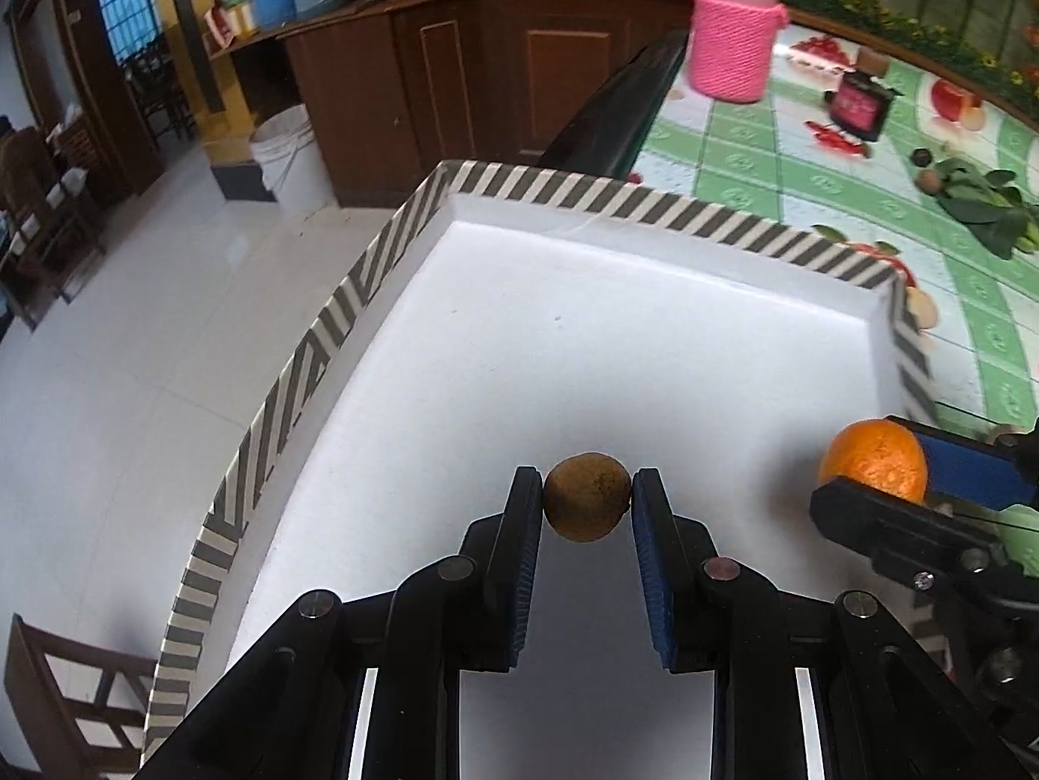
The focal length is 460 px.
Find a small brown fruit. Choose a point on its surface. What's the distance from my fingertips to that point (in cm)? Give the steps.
Where the fingertips would meet: at (583, 494), depth ≈ 13.1 cm
Small brown fruit: at (588, 491), depth ≈ 11.4 cm
Forward = object depth − fingertip depth = 11.4 − 13.1 = -1.7 cm
Right of the fingertips ≈ 0.1 cm
Down from the fingertips ≈ -0.5 cm
Distance = √(forward² + right² + down²) = √((-1.7)² + 0.1² + (-0.5)²) = 1.8 cm
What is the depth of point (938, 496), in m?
0.120
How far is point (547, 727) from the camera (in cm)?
10.9
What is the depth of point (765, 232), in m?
0.186
